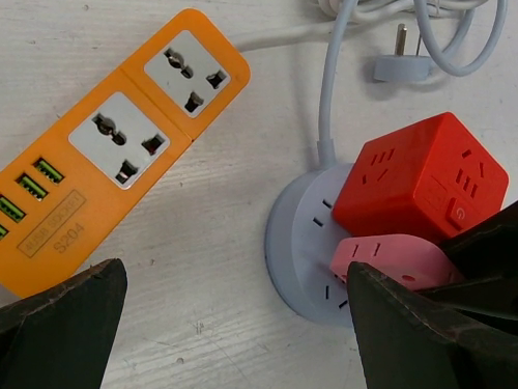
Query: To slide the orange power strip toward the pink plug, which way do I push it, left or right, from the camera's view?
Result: Right
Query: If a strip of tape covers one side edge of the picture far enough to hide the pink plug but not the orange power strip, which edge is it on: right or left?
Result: Right
